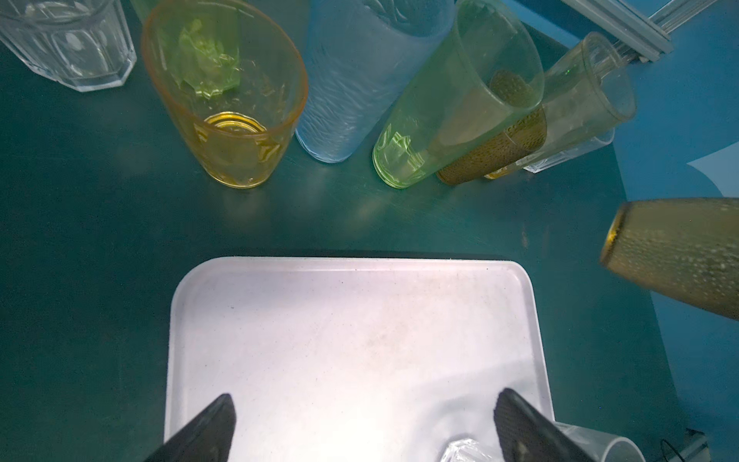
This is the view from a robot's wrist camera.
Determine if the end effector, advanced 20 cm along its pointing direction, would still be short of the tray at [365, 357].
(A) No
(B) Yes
A
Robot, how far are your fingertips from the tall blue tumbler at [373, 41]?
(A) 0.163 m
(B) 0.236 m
A
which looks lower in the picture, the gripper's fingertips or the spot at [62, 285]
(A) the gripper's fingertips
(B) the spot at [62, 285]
A
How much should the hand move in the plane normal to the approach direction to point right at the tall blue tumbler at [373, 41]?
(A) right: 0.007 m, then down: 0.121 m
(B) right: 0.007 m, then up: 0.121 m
B
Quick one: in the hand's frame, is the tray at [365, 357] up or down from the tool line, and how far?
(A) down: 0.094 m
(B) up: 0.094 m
A
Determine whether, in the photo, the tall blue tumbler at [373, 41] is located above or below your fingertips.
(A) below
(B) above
B
